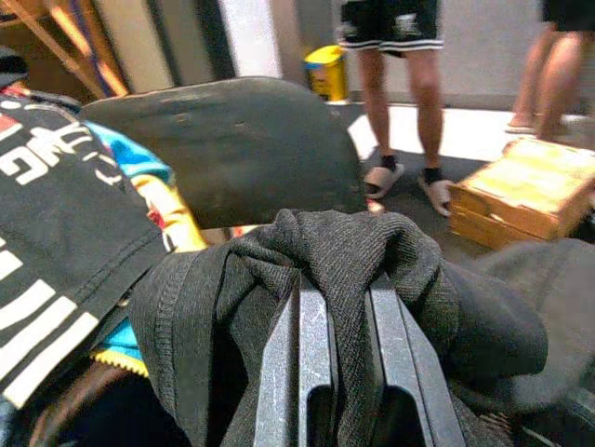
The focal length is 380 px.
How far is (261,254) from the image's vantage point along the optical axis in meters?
0.113

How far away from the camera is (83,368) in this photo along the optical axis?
0.173m

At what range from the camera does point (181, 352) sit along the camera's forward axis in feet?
0.367

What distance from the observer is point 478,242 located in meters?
1.099

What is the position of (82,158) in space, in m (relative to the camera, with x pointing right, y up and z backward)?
(-0.130, 0.036, -0.227)

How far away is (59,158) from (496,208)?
40.56 inches

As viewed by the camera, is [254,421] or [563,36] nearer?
[254,421]

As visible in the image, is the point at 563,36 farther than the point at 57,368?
Yes

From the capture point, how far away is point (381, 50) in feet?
3.607

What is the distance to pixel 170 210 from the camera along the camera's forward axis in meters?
0.272

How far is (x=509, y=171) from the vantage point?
1.057 meters

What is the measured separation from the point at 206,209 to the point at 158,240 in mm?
241

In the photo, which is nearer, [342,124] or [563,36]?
[342,124]

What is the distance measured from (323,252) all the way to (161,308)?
0.192 ft

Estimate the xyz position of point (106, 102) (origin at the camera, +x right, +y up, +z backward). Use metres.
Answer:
(-0.214, 0.129, -0.421)

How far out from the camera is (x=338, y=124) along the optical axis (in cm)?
41.8

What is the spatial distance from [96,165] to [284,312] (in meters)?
0.202

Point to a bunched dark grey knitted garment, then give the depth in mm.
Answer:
(344, 245), 95 mm
